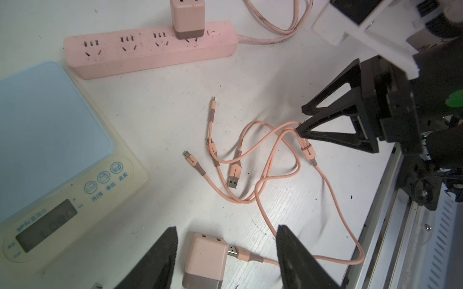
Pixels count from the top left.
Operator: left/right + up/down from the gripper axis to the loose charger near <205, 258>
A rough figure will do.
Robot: left 2 cm, down 9 cm
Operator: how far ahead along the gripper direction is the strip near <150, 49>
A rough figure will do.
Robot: 19 cm
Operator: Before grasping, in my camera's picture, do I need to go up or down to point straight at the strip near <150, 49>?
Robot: up
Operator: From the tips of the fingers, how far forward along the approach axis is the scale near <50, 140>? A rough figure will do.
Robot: 8 cm
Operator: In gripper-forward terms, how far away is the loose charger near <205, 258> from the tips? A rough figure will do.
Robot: 4 cm
